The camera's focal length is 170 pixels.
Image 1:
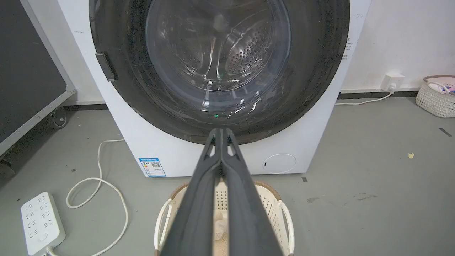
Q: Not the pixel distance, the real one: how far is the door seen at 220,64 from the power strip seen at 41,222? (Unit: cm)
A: 76.9cm.
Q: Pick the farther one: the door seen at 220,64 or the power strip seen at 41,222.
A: The power strip.
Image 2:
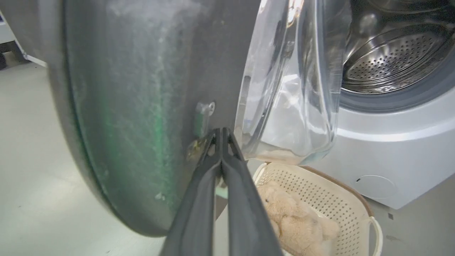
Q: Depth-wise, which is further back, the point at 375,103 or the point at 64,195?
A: The point at 64,195.
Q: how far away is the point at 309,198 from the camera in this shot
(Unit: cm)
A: 54.2cm.
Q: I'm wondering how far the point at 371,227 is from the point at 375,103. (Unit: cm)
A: 30.1cm.
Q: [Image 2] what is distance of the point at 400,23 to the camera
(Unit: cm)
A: 54.4cm.
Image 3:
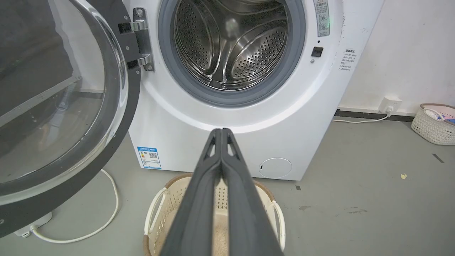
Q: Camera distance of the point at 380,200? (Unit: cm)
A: 60.8cm.
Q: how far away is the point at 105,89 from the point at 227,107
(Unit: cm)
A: 29.0cm.
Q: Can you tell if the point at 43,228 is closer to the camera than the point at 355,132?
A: Yes.
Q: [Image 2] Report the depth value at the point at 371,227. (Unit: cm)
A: 38.4cm.
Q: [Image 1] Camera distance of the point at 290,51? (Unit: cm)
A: 35.5cm.
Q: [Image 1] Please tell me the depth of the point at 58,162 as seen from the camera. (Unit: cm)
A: 77.9cm.
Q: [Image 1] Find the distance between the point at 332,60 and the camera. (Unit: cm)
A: 33.2cm.
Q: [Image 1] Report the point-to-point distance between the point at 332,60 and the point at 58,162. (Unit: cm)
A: 112.4cm.
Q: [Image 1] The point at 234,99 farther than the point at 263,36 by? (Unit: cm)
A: 8.5cm.
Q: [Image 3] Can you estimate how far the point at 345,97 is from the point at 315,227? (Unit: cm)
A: 78.2cm.
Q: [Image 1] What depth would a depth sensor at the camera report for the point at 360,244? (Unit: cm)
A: 46.8cm.
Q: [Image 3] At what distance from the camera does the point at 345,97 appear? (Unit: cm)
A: 98.5cm.
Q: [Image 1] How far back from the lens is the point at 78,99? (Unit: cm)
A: 107.4cm.
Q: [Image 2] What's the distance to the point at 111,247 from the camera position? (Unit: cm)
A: 46.9cm.
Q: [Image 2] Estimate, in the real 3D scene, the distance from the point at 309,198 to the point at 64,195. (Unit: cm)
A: 81.5cm.
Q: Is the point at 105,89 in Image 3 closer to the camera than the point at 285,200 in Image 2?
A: Yes.
